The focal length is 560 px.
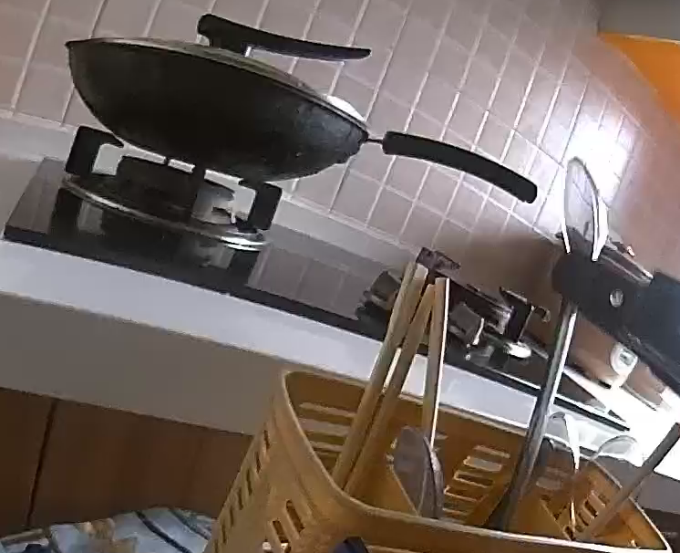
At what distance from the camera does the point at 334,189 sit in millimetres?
945

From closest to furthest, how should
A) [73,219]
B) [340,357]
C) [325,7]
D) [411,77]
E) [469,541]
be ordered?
[469,541] < [340,357] < [73,219] < [325,7] < [411,77]

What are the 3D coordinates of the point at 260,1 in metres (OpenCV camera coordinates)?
(-0.094, -0.431, 0.793)

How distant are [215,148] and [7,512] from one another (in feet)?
1.113

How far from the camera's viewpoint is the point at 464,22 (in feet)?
3.106

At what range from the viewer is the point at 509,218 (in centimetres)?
112.3

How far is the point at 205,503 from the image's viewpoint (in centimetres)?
31.9

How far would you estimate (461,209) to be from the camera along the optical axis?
106.5cm

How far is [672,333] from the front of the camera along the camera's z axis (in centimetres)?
16.3

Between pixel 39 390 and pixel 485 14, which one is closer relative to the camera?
pixel 39 390

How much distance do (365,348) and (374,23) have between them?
685mm

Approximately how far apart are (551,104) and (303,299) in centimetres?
90.7

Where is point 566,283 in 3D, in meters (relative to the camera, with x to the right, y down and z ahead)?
(0.087, -0.002, 0.203)

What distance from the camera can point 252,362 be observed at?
0.287m

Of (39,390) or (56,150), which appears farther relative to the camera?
(56,150)

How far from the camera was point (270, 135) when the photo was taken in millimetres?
471

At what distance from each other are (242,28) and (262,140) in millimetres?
157

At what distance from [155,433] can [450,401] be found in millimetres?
194

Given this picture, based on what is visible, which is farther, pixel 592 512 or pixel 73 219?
pixel 73 219

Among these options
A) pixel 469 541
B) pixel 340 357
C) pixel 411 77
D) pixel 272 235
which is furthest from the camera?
pixel 411 77

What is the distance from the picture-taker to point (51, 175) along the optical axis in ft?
1.734

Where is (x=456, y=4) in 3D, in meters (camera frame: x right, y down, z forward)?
(0.235, -0.501, 0.929)

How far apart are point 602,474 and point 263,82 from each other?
359 mm
